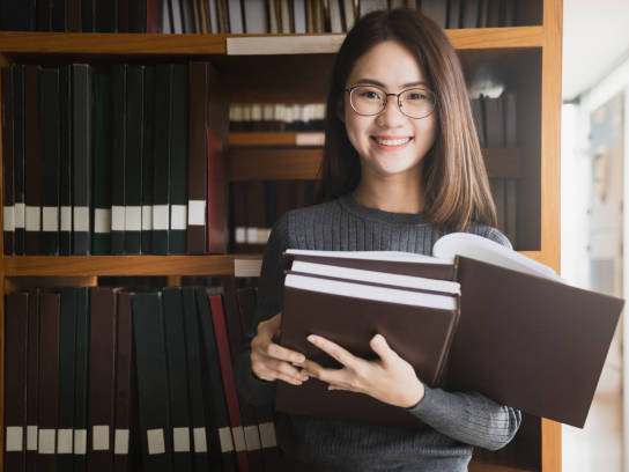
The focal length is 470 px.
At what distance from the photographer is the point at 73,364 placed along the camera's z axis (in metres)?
1.09

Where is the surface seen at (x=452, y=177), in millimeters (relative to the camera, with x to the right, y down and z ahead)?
(273, -115, 927)

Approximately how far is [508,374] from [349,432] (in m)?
0.31

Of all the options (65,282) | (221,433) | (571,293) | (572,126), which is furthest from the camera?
(572,126)

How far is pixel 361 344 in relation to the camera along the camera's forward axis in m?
0.68

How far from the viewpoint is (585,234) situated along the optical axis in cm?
551

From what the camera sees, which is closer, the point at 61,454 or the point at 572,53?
the point at 61,454

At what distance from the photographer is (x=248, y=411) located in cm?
112

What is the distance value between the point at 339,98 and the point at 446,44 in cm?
24

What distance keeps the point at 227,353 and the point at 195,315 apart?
12 centimetres

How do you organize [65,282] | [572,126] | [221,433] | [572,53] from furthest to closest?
[572,126], [572,53], [65,282], [221,433]

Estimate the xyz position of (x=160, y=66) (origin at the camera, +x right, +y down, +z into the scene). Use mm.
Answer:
(-352, -386, 1071)

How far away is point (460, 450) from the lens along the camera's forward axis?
0.85 m

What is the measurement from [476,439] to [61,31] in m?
1.24

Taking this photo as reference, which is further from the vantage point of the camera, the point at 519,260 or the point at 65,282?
the point at 65,282

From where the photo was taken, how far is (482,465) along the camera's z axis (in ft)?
3.68

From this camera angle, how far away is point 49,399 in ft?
3.55

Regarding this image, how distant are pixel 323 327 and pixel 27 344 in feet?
2.68

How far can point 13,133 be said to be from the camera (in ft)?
3.56

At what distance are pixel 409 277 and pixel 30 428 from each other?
990 mm

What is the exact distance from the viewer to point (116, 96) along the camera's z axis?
1079mm

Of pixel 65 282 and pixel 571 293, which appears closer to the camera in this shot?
pixel 571 293

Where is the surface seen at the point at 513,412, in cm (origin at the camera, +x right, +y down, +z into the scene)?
(35, 31, 82)
